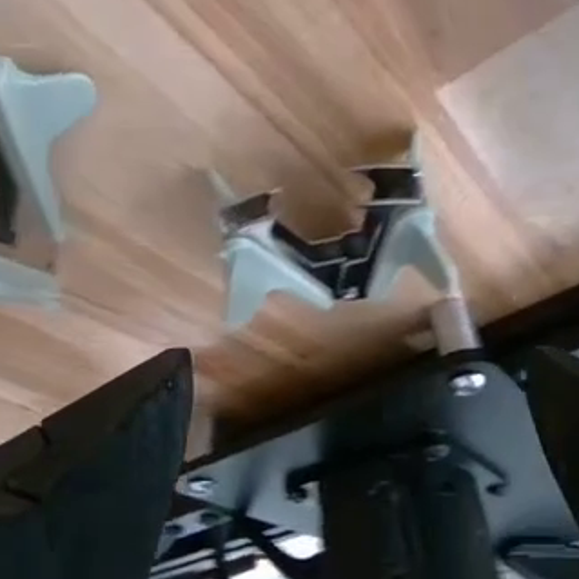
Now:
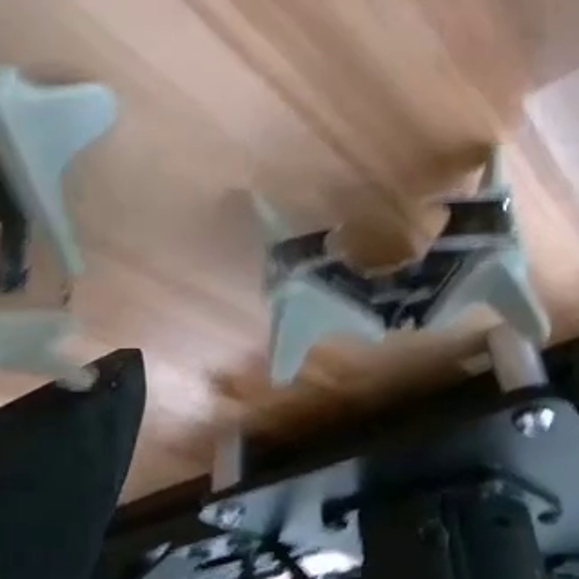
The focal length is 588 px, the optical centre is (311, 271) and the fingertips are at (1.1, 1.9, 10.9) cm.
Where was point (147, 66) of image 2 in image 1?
[120, 60]
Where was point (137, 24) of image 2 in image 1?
[111, 24]
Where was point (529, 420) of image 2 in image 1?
[462, 382]
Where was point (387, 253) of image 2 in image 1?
[330, 228]
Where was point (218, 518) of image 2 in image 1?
[189, 486]
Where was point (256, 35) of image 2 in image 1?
[211, 35]
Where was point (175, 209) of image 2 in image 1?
[144, 187]
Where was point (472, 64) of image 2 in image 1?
[389, 61]
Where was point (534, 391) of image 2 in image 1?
[466, 354]
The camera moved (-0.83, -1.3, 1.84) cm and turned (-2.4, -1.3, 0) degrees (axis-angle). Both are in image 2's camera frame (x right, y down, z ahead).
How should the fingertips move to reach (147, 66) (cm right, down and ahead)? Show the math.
Same point in image 1: (120, 60)
Lens distortion: small
Corrected for the turn = (120, 60) rotated by (2.4, 1.3, 0) degrees = (132, 33)
Disparity in y = 33 − 66 = -33 px
Pixels from centre = 33 − 271 = -238 px
Depth = (focal length × move down − pixels from centre × move ahead) / disparity = (588 × (-1.3) − (-238) × 1.84) / (-33) = (-764.4 − (-437.92)) / (-33) = -326.48 / (-33) = 9.9 cm
Right of the camera = (x − centre x) × depth / focal length = (147 − 311) × 9.9 / 588 = -2.8 cm
Down from the camera = (y − centre y) × depth / focal length = (66 − 271) × 9.9 / 588 = -3.5 cm
Offset = (right, down, depth) − fingertips = (-2.8, -3.5, 9.9) − (1.1, 1.9, 10.9) = (-3.9, -5.4, -1.0) cm
Between the fingers? no
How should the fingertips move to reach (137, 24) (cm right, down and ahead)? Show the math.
Same point in image 1: (111, 24)
Lens distortion: small
Corrected for the turn = (111, 24) rotated by (2.4, 1.3, 0) degrees = (122, -4)
Disparity in y = -4 − 24 = -28 px
Pixels from centre = -4 − 271 = -275 px
Depth = (focal length × move down − pixels from centre × move ahead) / disparity = (588 × (-1.3) − (-275) × 1.84) / (-28) = (-764.4 − (-506)) / (-28) = -258.4 / (-28) = 9.2 cm
Right of the camera = (x − centre x) × depth / focal length = (137 − 311) × 9.2 / 588 = -2.7 cm
Down from the camera = (y − centre y) × depth / focal length = (24 − 271) × 9.2 / 588 = -3.9 cm
Offset = (right, down, depth) − fingertips = (-2.7, -3.9, 9.2) − (1.1, 1.9, 10.9) = (-3.8, -5.8, -1.7) cm
Between the fingers? no
